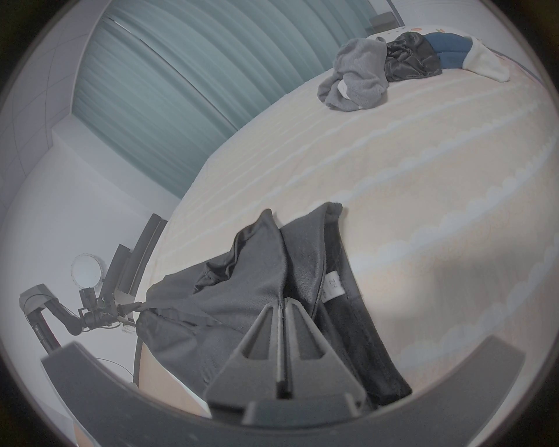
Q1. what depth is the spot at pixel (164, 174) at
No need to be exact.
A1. about 68 inches

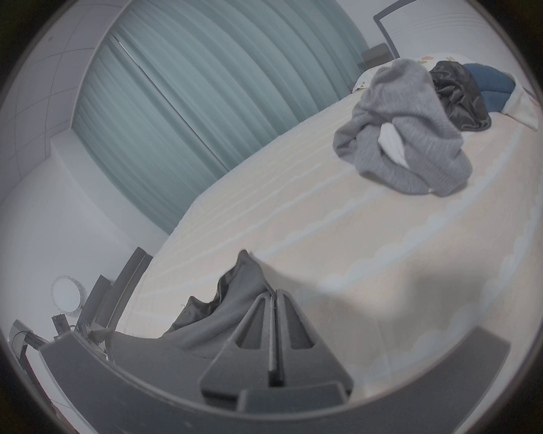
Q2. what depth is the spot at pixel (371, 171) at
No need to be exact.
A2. about 6 inches

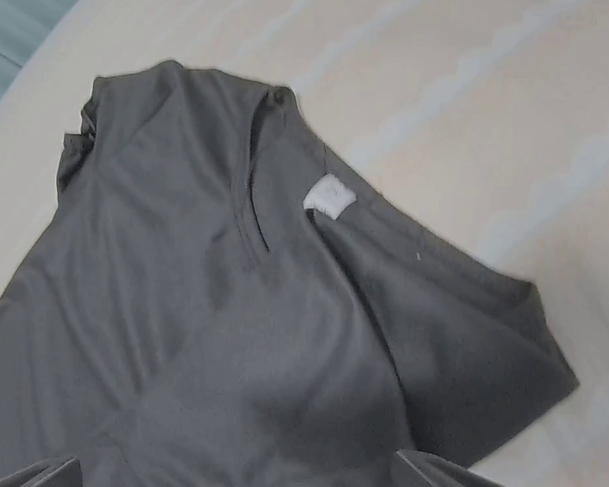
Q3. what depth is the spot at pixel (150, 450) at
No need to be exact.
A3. about 6 inches

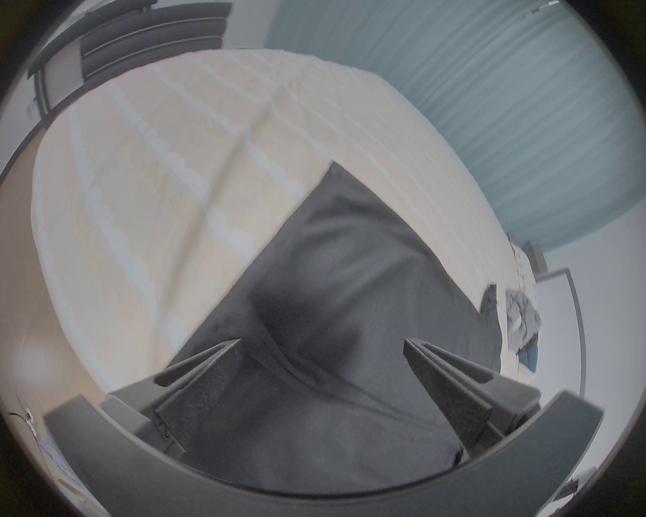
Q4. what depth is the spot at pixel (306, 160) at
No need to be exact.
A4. about 7 inches

